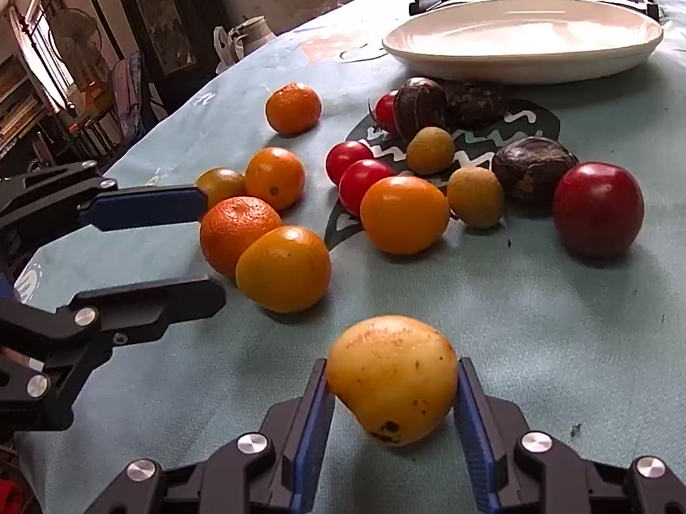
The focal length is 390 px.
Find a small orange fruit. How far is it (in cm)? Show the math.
Pixel: (402, 210)
Endpoints: (374, 184), (432, 243)
Apparent size = √((432 − 374)² + (243 − 184)²) = 83 px
Physical size ≈ 3.6 cm
Depth = focal length × physical size / apparent size = 390 × 3.6 / 83 = 16.9 cm
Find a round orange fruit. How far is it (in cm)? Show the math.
Pixel: (283, 270)
Endpoints: (259, 304), (316, 233)
Apparent size = √((316 − 259)² + (304 − 233)²) = 91 px
Physical size ≈ 3.8 cm
Depth = focal length × physical size / apparent size = 390 × 3.8 / 91 = 16.3 cm
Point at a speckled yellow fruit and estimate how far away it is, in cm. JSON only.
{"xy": [392, 367], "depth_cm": 9.9}
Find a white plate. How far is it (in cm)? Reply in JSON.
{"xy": [533, 38], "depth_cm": 31.1}
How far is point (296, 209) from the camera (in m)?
0.222
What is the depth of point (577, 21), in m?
0.326
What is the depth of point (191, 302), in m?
0.117
